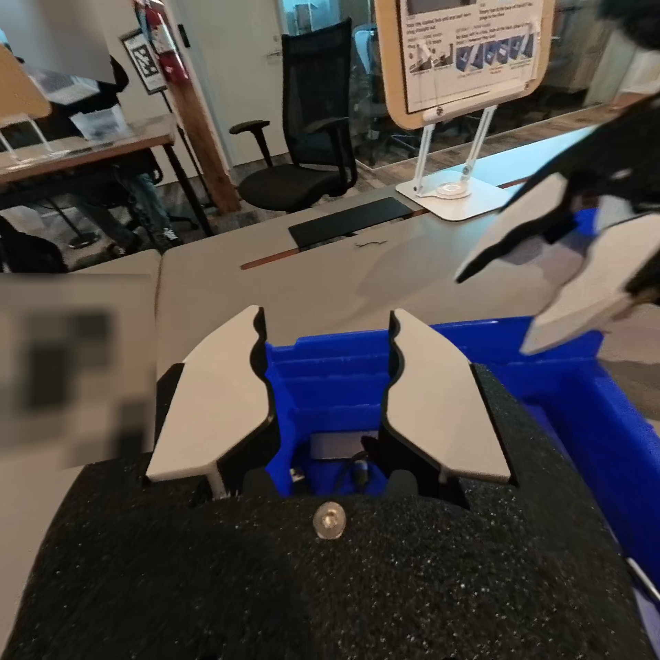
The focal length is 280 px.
Give the depth of the surface at 131,202 relative to the camera. I need it in feet. 6.2 ft.
I want to know how far the surface at 252,209 is from the camera. I need it in feet. 8.1 ft.
Compute the norm of the vector from the surface at 27,511 to the surface at 252,209. I need it in feet. 8.4 ft.
What's the depth of the surface at 27,511 in this frame in feet? 0.9 ft.
For my depth test, please say which of the surface at 216,120 and the surface at 612,201 is the farther object. The surface at 216,120.
How much distance separates the camera from the surface at 282,359 in feet? 0.8 ft.
